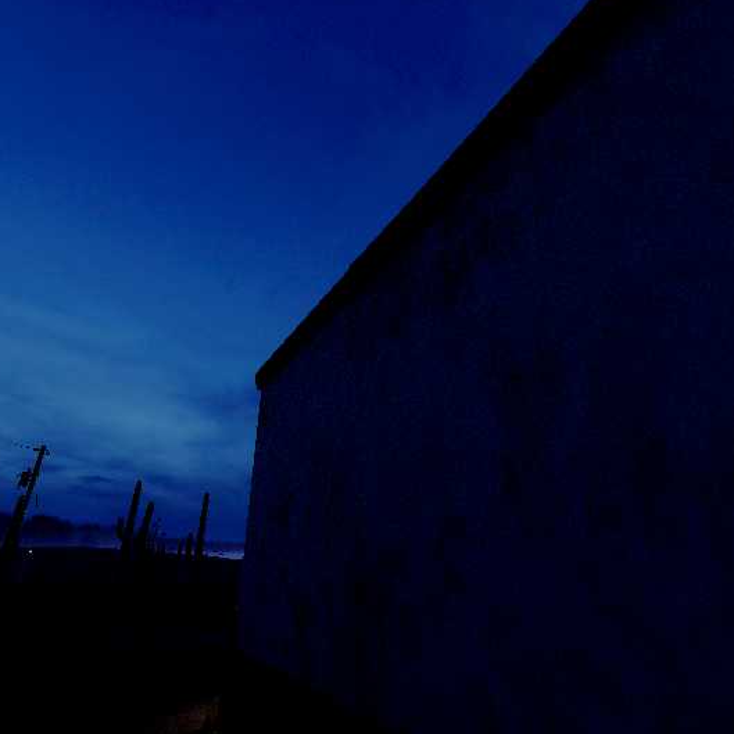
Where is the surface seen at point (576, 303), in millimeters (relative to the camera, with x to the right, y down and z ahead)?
(973, -302, 2074)

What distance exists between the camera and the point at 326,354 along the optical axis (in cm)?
461

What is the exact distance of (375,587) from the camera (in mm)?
3057

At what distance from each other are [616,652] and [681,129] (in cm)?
202

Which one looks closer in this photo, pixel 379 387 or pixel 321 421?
pixel 379 387

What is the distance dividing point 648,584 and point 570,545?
31cm

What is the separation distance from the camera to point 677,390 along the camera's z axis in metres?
1.64

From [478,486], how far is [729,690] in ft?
3.82

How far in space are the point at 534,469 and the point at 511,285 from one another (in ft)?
3.26

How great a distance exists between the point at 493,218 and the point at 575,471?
5.11 feet

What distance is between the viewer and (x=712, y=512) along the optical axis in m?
1.49

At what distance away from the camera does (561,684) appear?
1838 millimetres

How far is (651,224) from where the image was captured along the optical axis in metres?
1.83

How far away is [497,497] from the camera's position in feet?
7.49

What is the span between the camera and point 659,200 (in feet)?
5.94

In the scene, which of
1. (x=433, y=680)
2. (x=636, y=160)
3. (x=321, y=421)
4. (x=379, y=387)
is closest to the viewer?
(x=636, y=160)

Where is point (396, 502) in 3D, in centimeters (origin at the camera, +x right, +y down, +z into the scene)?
(19, 90, 303)

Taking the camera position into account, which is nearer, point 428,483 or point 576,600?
point 576,600

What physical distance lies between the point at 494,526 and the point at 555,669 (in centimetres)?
59

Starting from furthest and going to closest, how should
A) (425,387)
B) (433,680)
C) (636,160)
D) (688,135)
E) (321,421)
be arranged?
1. (321,421)
2. (425,387)
3. (433,680)
4. (636,160)
5. (688,135)

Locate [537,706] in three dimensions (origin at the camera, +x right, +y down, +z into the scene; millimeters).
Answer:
(689, 1366, 1909)

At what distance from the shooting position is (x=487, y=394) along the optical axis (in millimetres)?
2469
